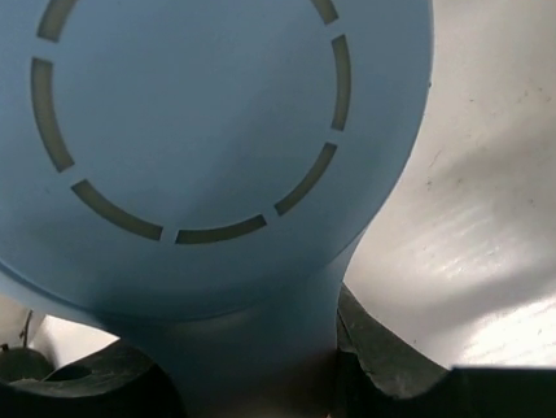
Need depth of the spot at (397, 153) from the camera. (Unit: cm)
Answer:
It's roughly 8.0cm from the lens.
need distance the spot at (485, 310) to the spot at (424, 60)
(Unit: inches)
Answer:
I'd say 5.0in.
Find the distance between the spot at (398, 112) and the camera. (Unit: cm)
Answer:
It's roughly 7.7cm from the lens.
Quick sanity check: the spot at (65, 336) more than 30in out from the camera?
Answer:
no
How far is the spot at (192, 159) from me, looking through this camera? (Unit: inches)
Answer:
Close to 2.8in.
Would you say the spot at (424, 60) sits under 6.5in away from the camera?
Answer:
yes
